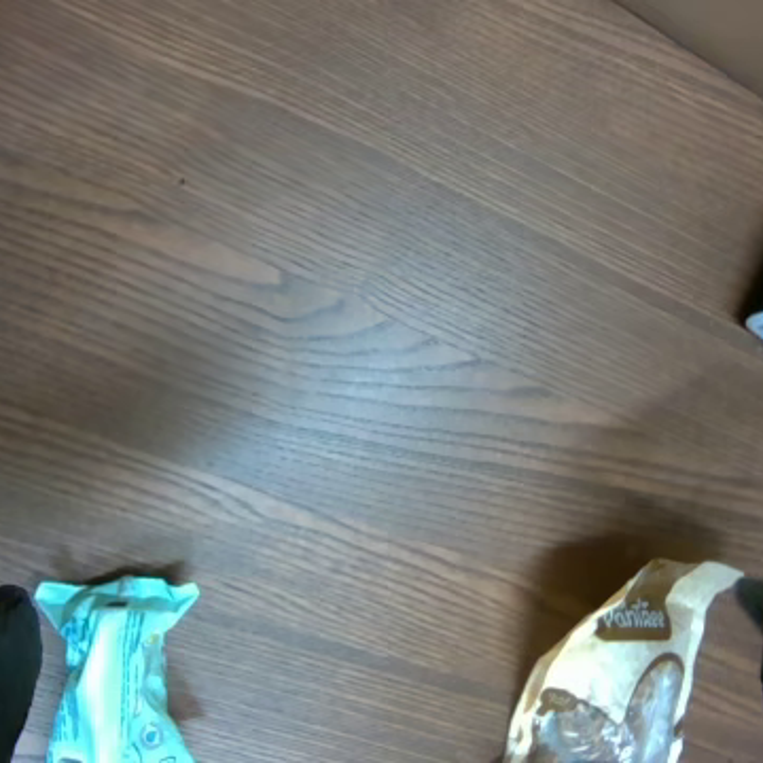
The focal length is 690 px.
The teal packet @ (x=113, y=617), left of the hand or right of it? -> left
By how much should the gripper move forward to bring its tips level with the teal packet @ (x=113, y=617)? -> 18.3 centimeters
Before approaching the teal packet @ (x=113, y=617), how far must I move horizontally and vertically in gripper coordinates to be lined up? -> left: 13.9 centimeters, down: 18.2 centimeters
